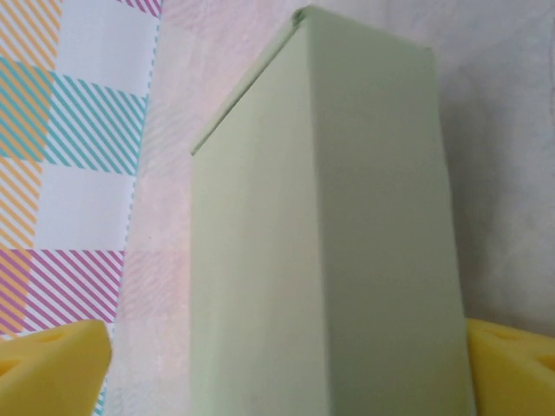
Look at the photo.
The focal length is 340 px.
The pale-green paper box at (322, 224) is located 4cm from the end effector's fingertips.
